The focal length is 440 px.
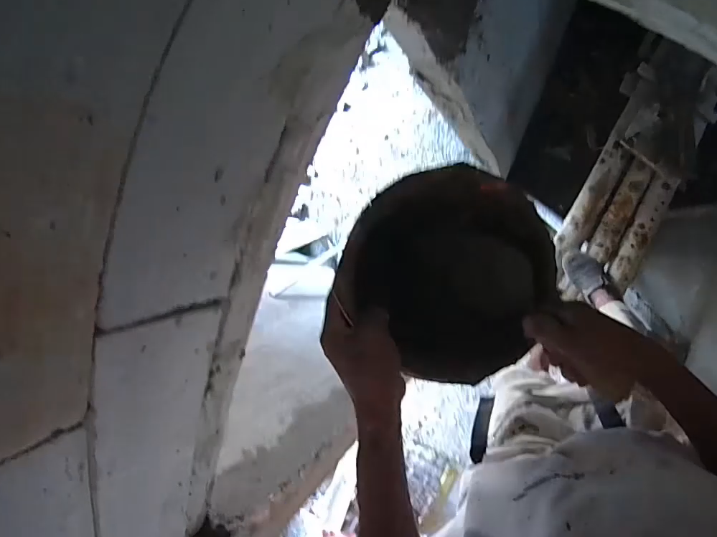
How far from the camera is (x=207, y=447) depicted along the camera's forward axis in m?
0.618

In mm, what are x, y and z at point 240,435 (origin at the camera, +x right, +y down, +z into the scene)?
(-309, 405, 1030)

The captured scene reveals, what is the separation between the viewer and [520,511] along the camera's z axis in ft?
0.980

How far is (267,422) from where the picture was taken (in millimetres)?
1126

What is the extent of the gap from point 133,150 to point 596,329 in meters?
0.439

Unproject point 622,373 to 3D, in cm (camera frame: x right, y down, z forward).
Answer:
(24.9, 9.5, 35.6)

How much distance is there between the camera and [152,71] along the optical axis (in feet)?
0.932

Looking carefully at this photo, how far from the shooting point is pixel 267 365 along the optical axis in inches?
56.03

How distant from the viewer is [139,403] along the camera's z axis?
434 mm

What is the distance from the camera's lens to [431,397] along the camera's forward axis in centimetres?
295.9

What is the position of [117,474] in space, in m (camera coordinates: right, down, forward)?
(-0.293, 0.220, 0.417)

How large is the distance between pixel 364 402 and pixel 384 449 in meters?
0.046

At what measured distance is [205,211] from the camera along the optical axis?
42.4cm

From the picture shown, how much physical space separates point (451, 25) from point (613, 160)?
827 millimetres

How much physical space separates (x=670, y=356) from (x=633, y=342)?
3.9cm

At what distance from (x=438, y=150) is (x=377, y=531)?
115.34 inches

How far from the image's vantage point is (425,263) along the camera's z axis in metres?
0.437
